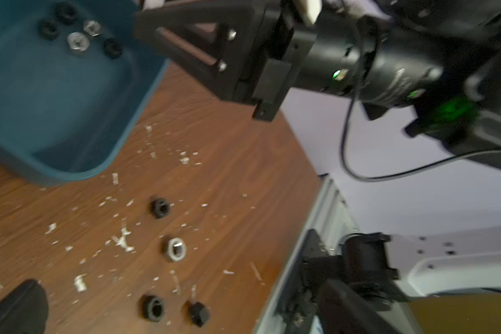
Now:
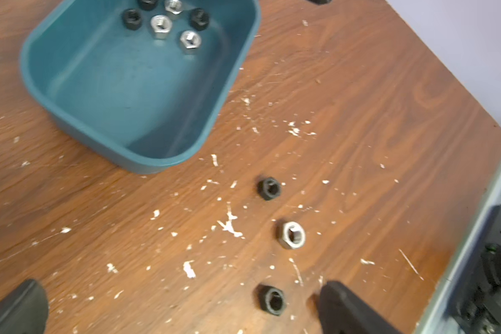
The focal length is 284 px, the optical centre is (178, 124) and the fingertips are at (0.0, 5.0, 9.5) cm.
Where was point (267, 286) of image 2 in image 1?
[150, 296]
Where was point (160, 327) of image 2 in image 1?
out of view
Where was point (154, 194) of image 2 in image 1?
[52, 207]
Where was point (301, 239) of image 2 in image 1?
[182, 253]
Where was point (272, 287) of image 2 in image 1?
[155, 297]
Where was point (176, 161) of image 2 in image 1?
[84, 176]
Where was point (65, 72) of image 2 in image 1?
out of view
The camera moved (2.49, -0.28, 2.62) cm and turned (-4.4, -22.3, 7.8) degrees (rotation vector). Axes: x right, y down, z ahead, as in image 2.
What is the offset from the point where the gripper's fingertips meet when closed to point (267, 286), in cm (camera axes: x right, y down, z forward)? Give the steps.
In image 1: (150, 296)
Lens distortion: small, but non-square pixels can throw off triangulation
Depth by eye ≈ 26.7 cm
Right of the camera ≈ 8.3 cm
Down from the camera ≈ 14.1 cm
From the fingertips = (right, down, depth) − fingertips = (8.3, 14.1, 26.7) − (0.0, 5.0, 9.5) = (8.3, 9.1, 17.2) cm
Would closing now pinch that exact spot? no
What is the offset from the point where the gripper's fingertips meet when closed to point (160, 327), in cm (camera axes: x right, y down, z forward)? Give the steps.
In image 1: out of view, so can't triangulate
Depth by eye ≈ 23.6 cm
Right of the camera ≈ -1.5 cm
Down from the camera ≈ 15.6 cm
From the fingertips = (right, down, depth) − fingertips = (-1.5, 15.6, 23.6) − (0.0, 5.0, 9.5) = (-1.5, 10.6, 14.1) cm
Would closing now pinch that exact spot? no
